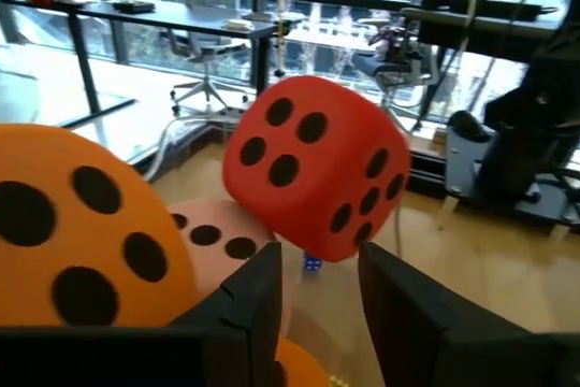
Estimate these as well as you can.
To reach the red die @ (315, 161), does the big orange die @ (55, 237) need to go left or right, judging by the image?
Right.
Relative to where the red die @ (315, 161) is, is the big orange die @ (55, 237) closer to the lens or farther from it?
Closer.
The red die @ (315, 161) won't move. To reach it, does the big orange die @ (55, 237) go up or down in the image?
Up.
